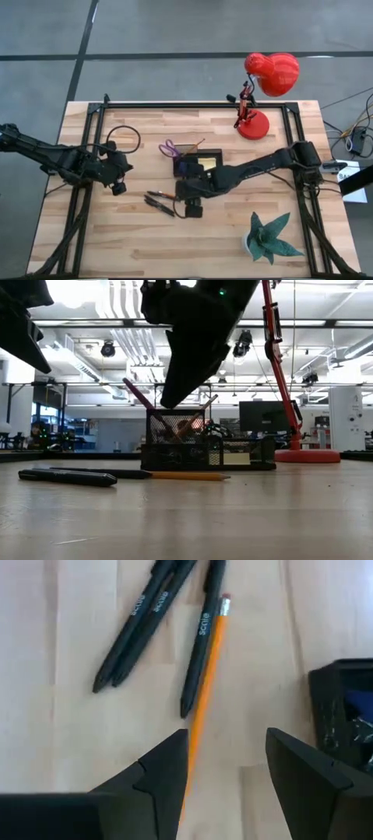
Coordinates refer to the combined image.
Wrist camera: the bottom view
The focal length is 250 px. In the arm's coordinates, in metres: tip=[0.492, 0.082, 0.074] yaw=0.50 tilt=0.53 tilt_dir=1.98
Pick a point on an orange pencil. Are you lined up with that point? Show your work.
Orange pencil: at (206, 692)
Spot straight below the gripper: (216, 742)
Error right in the image ≈ -0.009 m
Error up in the image ≈ 0.037 m
Image right, in the arm's axes = (cos(yaw), sin(yaw)) = (cos(0.50), sin(0.50)) = (0.878, 0.479)
Image up, in the arm's axes = (-sin(yaw), cos(yaw)) = (-0.479, 0.878)
Move = error right · image right + error up · image up = -0.009 · (0.878, 0.479) + 0.037 · (-0.479, 0.878) = (-0.026, 0.028) m
Target = tip + move = (0.492, 0.082) + (-0.026, 0.028) = (0.466, 0.110) m
Length of the move = √((-0.026)² + 0.028²) = 0.038 m
Lined up (within 0.02 m)? 0.038 ≥ 0.02, so no
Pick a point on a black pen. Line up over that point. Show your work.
Black pen: at (198, 654)
Spot straight below the gripper: (216, 742)
Error right in the image ≈ -0.016 m
Error up in the image ≈ 0.065 m
Image right, in the arm's axes = (cos(yaw), sin(yaw)) = (cos(0.50), sin(0.50)) = (0.878, 0.479)
Image up, in the arm's axes = (-sin(yaw), cos(yaw)) = (-0.479, 0.878)
Move = error right · image right + error up · image up = -0.016 · (0.878, 0.479) + 0.065 · (-0.479, 0.878) = (-0.045, 0.049) m
Target = tip + move = (0.492, 0.082) + (-0.045, 0.049) = (0.447, 0.131) m
Length of the move = √((-0.045)² + 0.049²) = 0.067 m
Lined up already (within 0.02 m)? 0.067 ≥ 0.02, so no
